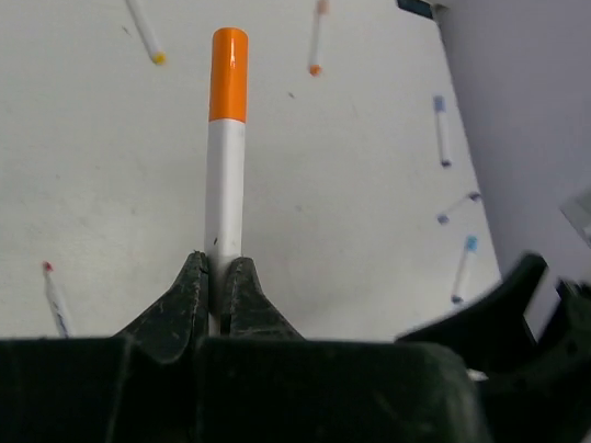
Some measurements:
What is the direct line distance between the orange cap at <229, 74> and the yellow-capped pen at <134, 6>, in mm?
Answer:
346 mm
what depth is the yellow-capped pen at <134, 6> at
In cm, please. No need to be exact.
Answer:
43 cm
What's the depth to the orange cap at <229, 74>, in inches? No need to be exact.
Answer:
5 in
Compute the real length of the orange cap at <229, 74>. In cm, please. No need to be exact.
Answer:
3 cm
